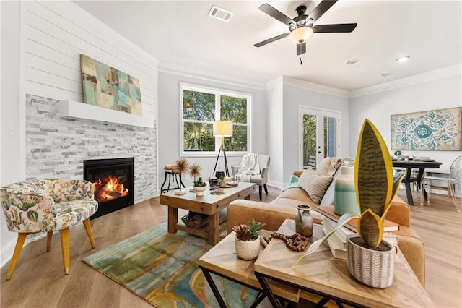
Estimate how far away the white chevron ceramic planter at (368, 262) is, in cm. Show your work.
Opposite edges: (383, 239), (383, 289)
Real size ≈ 16.0 cm
Size in pixels = 289 - 239 = 50 px
Focal length ≈ 200 px
Depth = focal length · real size / size in pixels = 200 · 16.0 / 50 = 64.0 cm
